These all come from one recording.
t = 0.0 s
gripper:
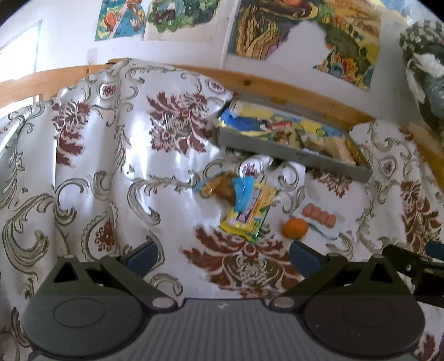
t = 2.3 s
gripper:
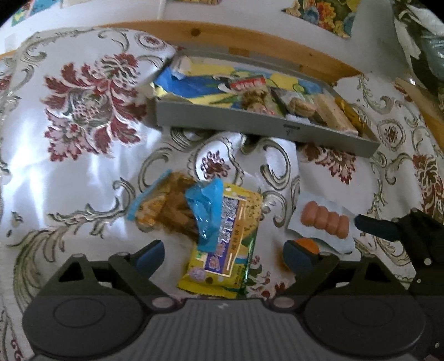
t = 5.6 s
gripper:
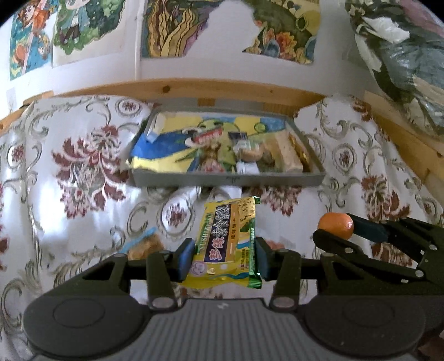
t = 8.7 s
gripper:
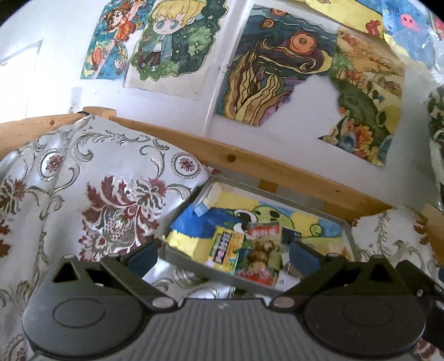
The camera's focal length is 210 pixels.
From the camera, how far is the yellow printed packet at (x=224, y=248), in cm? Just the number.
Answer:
33.7
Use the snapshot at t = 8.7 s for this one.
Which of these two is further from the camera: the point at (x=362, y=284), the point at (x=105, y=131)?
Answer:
point at (x=105, y=131)
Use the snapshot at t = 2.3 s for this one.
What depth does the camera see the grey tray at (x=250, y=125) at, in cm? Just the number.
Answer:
24.6
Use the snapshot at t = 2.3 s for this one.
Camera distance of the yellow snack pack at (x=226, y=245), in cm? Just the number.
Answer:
17.6
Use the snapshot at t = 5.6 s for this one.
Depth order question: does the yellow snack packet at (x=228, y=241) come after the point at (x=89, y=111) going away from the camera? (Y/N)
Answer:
N
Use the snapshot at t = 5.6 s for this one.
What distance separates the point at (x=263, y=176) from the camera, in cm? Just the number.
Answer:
34.5
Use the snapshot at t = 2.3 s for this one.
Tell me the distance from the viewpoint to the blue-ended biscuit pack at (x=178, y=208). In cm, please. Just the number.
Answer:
17.7
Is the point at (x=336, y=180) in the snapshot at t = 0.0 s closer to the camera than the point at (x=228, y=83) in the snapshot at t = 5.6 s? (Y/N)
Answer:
Y
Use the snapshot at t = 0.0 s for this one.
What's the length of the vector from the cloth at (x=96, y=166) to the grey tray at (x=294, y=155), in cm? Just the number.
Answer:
35.9
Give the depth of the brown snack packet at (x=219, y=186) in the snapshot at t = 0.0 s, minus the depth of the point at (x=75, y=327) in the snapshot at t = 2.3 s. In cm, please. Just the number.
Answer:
29.2
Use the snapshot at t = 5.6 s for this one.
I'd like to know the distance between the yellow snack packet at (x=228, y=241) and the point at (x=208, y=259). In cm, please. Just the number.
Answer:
2.0
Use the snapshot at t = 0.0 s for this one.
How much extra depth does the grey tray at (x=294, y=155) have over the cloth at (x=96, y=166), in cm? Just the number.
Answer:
11.5
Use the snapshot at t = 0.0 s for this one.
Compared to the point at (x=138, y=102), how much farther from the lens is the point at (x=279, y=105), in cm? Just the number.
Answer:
22.0
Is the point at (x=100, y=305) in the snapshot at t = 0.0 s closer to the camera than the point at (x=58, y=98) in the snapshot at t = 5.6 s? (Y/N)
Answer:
Y
